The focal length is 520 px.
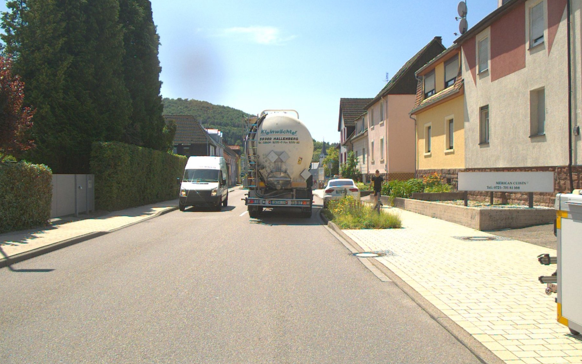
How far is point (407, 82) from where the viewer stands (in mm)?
39261

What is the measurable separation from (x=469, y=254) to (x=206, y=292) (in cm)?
542

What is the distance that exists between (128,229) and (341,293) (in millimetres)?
10559

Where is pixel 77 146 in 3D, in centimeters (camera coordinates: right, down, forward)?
(-919, -143, 2224)

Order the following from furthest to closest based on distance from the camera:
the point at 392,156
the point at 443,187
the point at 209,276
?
the point at 392,156, the point at 443,187, the point at 209,276

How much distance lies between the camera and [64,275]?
26.9ft

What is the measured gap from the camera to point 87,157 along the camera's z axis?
74.2ft

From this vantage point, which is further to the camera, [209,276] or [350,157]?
[350,157]

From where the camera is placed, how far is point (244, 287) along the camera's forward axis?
23.6 ft

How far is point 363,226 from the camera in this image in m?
15.4

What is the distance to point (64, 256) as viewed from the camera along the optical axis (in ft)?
33.8

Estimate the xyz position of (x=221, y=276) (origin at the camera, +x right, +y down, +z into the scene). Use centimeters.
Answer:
(-109, 141, 814)

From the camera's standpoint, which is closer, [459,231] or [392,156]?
[459,231]

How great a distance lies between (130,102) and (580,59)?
65.1 ft

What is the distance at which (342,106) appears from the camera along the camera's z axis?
210 ft

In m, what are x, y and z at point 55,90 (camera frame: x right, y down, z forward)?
(-9.84, -3.62, 21.64)

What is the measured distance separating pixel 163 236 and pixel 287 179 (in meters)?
5.26

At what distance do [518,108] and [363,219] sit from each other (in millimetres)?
7109

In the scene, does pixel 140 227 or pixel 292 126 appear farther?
pixel 292 126

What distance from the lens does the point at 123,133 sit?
85.1 ft

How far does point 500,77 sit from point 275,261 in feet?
45.4

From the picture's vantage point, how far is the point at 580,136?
14.5m

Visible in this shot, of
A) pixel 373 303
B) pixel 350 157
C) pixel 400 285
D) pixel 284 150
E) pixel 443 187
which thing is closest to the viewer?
pixel 373 303
